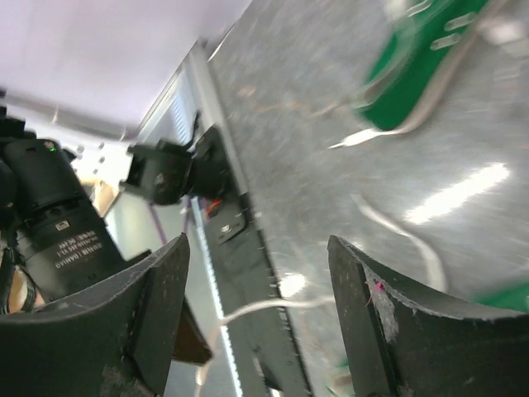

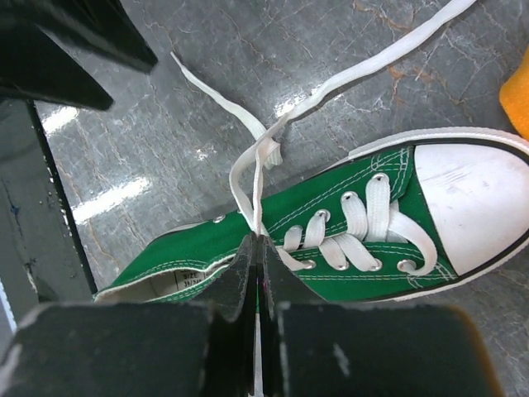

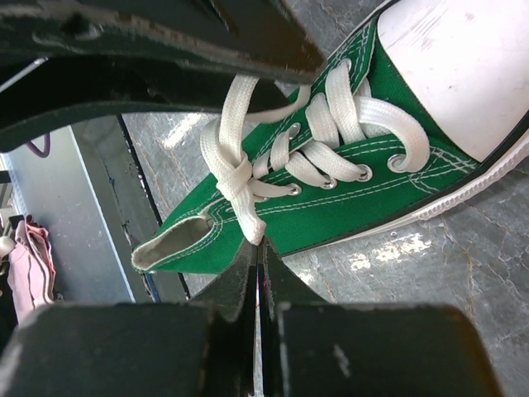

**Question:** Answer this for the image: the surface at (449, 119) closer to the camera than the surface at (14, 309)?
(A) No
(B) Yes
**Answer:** (B)

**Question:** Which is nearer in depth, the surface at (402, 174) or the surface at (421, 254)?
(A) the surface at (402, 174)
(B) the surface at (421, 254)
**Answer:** (A)

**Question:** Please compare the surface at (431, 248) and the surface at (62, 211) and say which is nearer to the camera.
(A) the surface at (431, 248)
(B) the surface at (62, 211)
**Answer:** (A)

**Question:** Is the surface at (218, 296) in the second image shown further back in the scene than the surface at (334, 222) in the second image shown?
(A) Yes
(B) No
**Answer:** (B)

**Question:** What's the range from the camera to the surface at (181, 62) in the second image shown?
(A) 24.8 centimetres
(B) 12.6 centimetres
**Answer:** (A)

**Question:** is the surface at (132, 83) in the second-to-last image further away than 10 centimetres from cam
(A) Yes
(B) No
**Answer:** (A)

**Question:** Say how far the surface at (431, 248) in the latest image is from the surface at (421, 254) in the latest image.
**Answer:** 0.7 centimetres

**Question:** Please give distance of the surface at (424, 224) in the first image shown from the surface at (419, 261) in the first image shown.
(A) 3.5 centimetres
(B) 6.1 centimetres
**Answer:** (A)

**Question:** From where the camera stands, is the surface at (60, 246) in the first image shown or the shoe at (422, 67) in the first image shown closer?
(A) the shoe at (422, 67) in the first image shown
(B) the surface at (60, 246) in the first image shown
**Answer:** (B)

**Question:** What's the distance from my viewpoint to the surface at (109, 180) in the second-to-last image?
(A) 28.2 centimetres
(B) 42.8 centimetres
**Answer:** (A)

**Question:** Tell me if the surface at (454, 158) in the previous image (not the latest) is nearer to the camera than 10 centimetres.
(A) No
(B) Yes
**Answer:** (A)

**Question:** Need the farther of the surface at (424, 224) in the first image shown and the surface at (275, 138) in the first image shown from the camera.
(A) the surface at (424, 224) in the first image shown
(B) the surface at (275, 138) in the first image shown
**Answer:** (B)

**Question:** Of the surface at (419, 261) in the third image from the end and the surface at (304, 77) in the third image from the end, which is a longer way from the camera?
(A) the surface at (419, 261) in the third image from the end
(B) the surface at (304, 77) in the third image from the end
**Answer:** (B)

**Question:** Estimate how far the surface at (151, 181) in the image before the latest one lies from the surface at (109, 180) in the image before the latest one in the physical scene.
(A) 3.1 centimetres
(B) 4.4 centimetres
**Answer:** (B)

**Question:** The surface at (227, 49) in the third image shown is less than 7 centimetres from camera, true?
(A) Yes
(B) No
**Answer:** (B)

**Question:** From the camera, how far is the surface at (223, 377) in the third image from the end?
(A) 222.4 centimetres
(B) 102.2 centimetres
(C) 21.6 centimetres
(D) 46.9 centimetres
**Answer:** (D)

